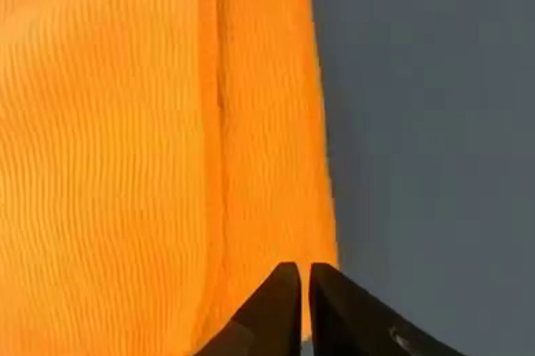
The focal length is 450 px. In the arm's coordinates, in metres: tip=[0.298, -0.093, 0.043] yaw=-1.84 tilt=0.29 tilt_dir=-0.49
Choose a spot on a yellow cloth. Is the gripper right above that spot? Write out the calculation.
Yellow cloth: at (73, 182)
Where the gripper would land: (283, 254)
Offset right in the picture ≈ -0.068 m
Offset up in the picture ≈ 0.026 m
Picture right, in the arm's axes = (cos(yaw), sin(yaw)) = (cos(-1.84), sin(-1.84)) = (-0.266, -0.964)
Picture up, in the arm's axes = (-sin(yaw), cos(yaw)) = (0.964, -0.266)
Move = offset right * picture right + offset up * picture up = -0.068 * (-0.266, -0.964) + 0.026 * (0.964, -0.266) = (0.043, 0.059) m
Target = tip + move = (0.298, -0.093) + (0.043, 0.059) = (0.341, -0.034) m
Distance to move = sqrt(0.043^2 + 0.059^2) = 0.073 m
Lined up (within 0.02 m)? 0.073 >= 0.02, so no
